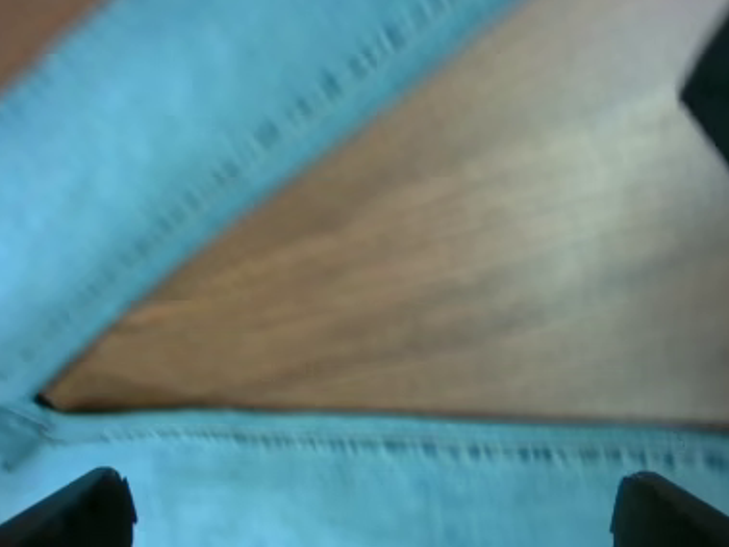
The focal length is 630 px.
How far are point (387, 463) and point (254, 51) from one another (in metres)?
0.26

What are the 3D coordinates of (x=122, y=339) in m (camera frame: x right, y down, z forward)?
(-0.183, 0.050, 0.474)

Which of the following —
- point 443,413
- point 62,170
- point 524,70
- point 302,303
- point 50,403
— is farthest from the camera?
point 50,403

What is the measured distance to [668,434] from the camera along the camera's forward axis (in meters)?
0.30

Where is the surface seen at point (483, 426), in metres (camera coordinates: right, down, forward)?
(0.066, 0.085, 0.344)

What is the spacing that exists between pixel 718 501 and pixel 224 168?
0.33 meters

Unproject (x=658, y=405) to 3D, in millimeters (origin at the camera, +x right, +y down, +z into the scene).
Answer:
(143, 64, 299)

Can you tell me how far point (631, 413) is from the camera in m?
0.31

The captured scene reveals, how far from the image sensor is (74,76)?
0.46 m

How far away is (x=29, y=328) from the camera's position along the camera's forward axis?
52.6cm

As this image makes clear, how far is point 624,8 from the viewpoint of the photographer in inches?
11.08

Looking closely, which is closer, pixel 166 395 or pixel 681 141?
pixel 681 141

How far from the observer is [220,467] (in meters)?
0.45

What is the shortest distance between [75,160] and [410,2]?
284mm

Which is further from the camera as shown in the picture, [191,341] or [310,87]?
[191,341]

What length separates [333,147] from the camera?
0.36 metres

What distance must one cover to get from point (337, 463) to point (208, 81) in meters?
0.26

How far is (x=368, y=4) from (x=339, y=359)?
8.05 inches

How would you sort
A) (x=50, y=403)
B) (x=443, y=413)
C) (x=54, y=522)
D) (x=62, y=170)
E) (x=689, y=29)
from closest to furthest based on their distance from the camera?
(x=54, y=522) < (x=689, y=29) < (x=443, y=413) < (x=62, y=170) < (x=50, y=403)

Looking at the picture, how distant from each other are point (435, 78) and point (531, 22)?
0.06 m

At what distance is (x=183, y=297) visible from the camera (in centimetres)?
43.8

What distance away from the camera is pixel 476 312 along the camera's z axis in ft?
1.11

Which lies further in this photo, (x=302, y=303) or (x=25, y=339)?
(x=25, y=339)
